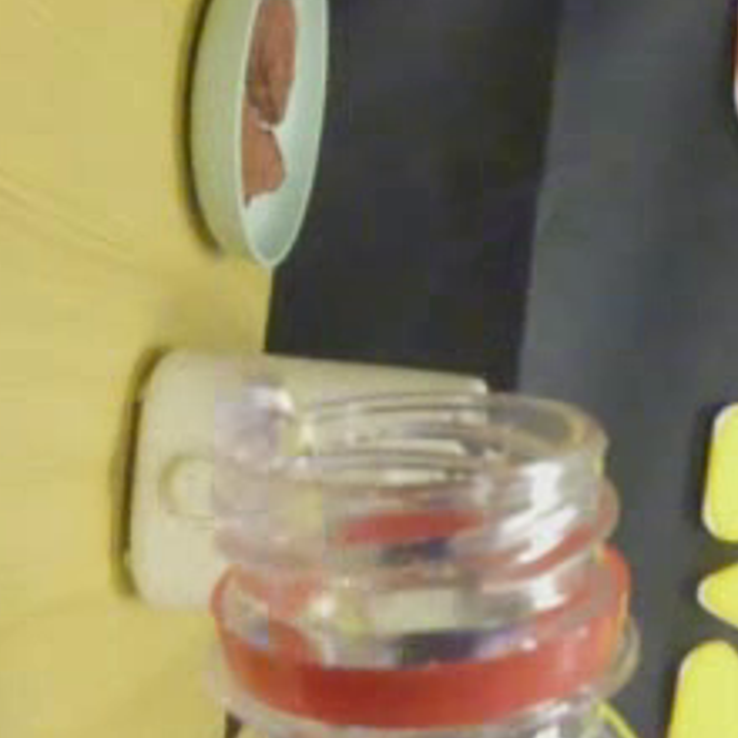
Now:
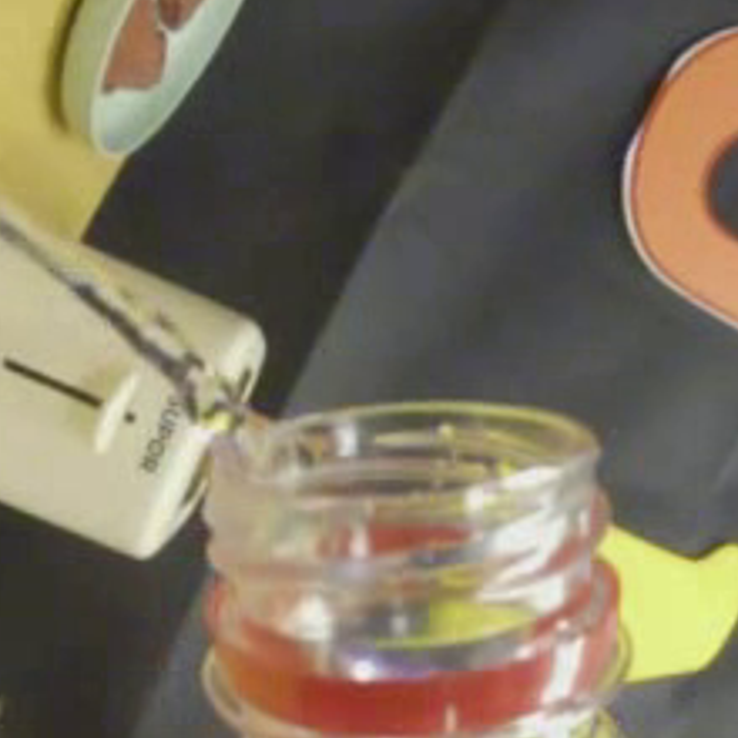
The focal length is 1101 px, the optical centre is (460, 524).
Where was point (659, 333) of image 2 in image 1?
out of view
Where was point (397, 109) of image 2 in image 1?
[506, 124]
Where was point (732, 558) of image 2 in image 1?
out of view
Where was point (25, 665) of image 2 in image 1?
out of view
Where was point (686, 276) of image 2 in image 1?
out of view
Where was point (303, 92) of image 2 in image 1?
[411, 136]
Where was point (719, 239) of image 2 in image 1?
out of view
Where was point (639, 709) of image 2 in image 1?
out of view
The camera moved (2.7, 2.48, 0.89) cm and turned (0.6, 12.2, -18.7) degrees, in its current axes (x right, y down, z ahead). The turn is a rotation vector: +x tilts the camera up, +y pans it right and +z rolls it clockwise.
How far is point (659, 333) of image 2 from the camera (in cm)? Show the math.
In image 1: out of view, so can't triangulate
Depth ≈ 90.3 cm
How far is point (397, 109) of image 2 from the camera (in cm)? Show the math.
In image 1: (506, 124)
Lens distortion: too large to triangulate
Depth ≈ 79.1 cm
